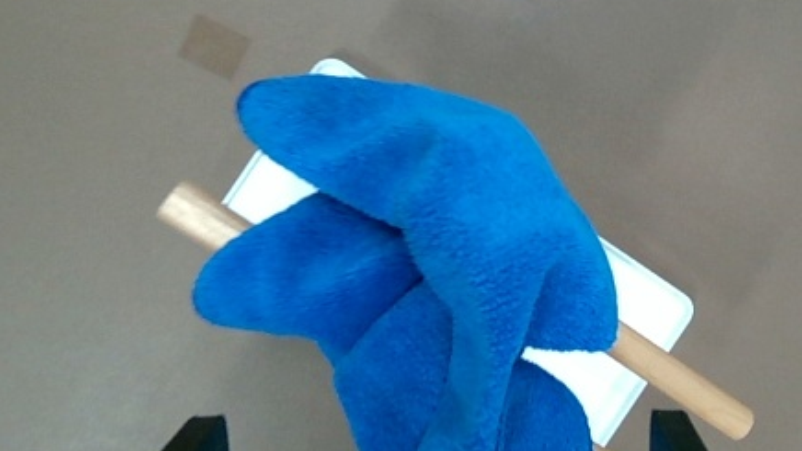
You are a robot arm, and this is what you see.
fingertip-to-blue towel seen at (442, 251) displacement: Left 0.002 m, up 0.035 m, forward 0.029 m
